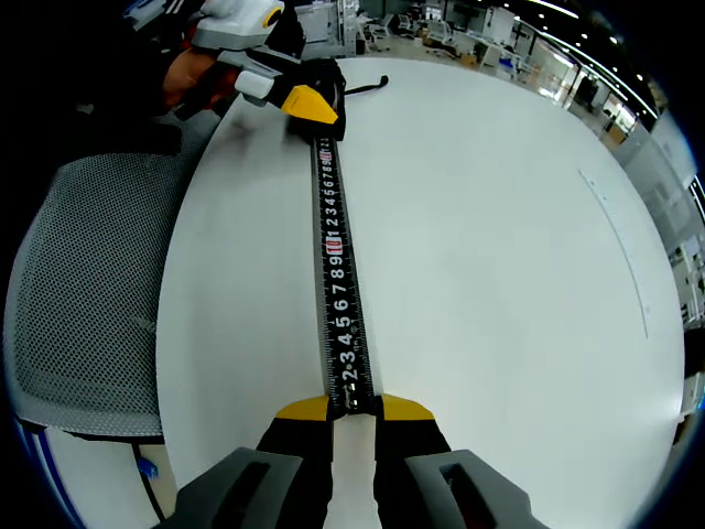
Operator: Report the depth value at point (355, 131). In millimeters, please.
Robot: Approximately 201 mm.
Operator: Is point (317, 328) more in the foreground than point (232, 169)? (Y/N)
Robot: Y.
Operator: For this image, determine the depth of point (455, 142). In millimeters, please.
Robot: Approximately 194 mm.
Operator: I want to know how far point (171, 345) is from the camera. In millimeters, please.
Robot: Approximately 132 mm.
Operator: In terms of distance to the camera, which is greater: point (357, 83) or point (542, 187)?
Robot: Point (357, 83).
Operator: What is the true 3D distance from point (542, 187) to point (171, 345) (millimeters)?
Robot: Approximately 373 mm.
